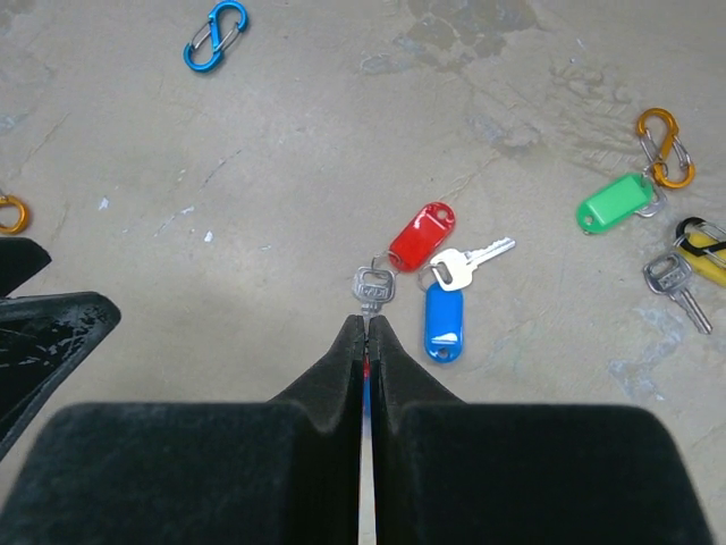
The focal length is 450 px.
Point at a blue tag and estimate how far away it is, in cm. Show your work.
Pixel: (445, 305)
Opposite edges: (442, 362), (444, 291)
Apparent size = √((444 - 442)² + (362 - 291)²) = 71 px
Physical size ≈ 4.2 cm
Distance from the camera = focal length × physical size / apparent size = 450 × 4.2 / 71 = 26.6 cm
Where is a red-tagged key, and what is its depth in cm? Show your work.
Pixel: (435, 221)
Opposite edges: (396, 267), (447, 206)
Apparent size = √((447 - 396)² + (267 - 206)²) = 80 px
Physical size ≈ 4.8 cm
Distance from the camera = focal length × physical size / apparent size = 450 × 4.8 / 80 = 27.0 cm
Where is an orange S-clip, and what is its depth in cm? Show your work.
Pixel: (656, 153)
Opposite edges: (648, 109), (681, 188)
Apparent size = √((681 - 648)² + (188 - 109)²) = 86 px
Physical size ≈ 5.2 cm
Distance from the camera = focal length × physical size / apparent size = 450 × 5.2 / 86 = 27.2 cm
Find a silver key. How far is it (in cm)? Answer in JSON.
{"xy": [669, 273], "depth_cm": 26.2}
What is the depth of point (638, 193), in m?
0.27
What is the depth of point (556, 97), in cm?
27.6
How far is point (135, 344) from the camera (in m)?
0.27
